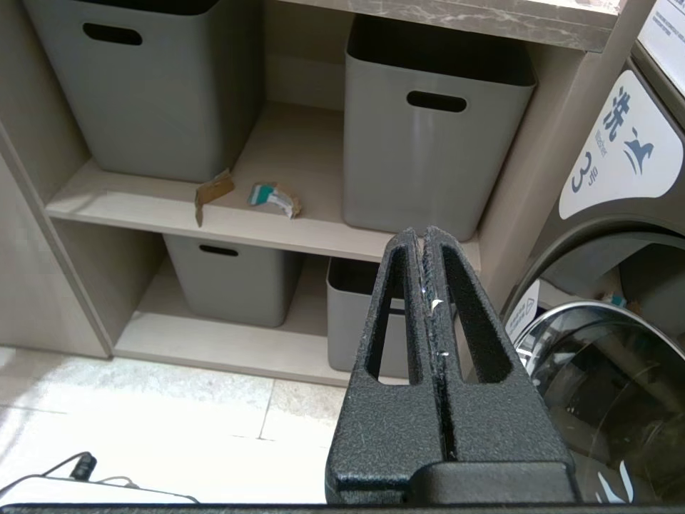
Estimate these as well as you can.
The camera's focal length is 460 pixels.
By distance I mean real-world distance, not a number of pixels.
**Question:** How far from the spot at x=169, y=266 is the spot at x=28, y=315?
**Answer:** 30.9 cm

**Question:** distance from camera to the spot at x=212, y=303?
**Answer:** 105.8 cm

**Question:** What is the true 3D distance from the spot at x=643, y=48 to the spot at x=212, y=303?
**Answer:** 93.1 cm

**Question:** Estimate how far the spot at x=123, y=350 lies from the spot at x=104, y=318 in the physical scene.
**Answer:** 9.8 cm

